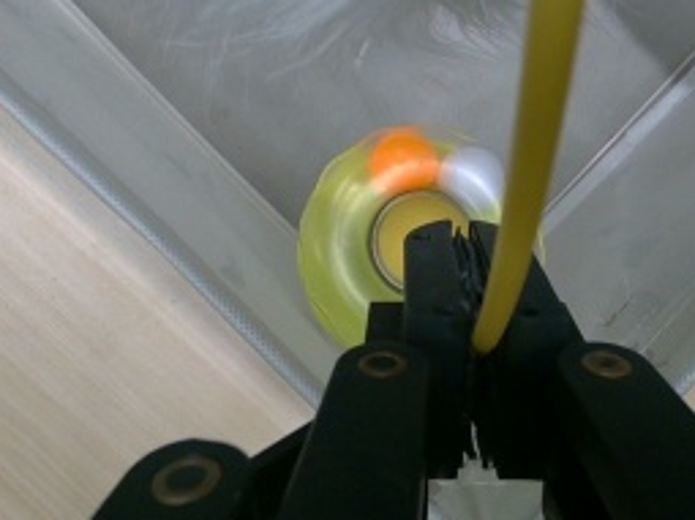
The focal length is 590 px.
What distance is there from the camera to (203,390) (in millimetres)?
373

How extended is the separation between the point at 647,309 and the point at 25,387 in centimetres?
35.2

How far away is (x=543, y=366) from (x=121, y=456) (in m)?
0.360

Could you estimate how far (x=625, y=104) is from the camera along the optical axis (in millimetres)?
331

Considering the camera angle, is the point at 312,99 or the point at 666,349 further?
the point at 312,99

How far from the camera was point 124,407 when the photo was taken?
14.84 inches

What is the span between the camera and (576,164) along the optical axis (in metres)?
0.338

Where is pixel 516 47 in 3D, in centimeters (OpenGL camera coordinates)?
(9.8, 12.3, -33.0)

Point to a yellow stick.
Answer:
[541, 112]

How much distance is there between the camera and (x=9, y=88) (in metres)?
0.159

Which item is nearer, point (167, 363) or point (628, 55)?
point (628, 55)

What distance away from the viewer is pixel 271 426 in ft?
1.225

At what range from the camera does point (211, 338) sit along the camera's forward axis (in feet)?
1.207

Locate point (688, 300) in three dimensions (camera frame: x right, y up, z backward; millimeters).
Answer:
(109, -13, -179)

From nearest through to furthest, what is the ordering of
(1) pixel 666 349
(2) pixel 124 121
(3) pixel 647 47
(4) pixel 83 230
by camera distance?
(1) pixel 666 349 < (2) pixel 124 121 < (3) pixel 647 47 < (4) pixel 83 230

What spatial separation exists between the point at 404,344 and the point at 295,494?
0.029m

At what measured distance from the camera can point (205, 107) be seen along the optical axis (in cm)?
34.4

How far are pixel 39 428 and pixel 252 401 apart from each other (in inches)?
5.09
